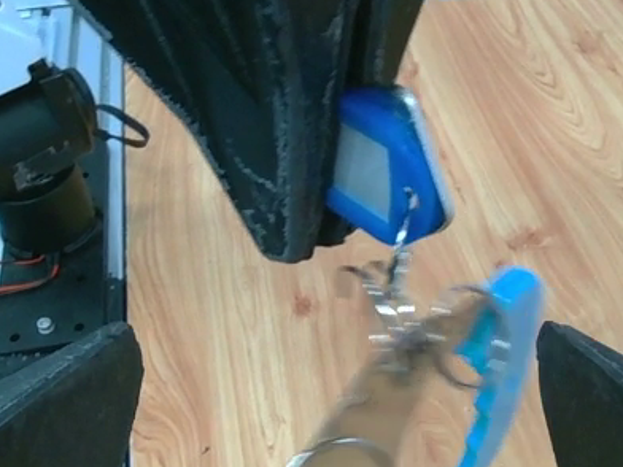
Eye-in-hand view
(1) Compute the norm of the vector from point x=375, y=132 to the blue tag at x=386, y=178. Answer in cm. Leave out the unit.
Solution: 0.7
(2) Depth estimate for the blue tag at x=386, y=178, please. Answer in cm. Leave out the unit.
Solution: 9.8
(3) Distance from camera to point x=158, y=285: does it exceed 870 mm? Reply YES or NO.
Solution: NO.
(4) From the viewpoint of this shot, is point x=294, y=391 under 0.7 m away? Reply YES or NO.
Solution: YES.
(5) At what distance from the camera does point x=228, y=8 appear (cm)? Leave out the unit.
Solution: 9.5
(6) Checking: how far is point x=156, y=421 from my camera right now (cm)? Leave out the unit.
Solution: 40.8
